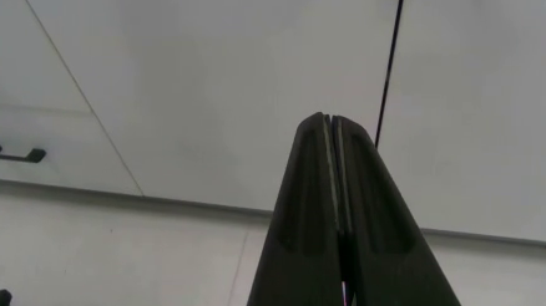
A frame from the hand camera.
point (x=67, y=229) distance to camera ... 33.3 inches
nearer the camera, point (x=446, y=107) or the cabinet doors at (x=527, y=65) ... the cabinet doors at (x=527, y=65)
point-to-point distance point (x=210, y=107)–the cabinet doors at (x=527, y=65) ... 15.1 inches
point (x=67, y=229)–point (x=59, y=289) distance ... 4.8 inches
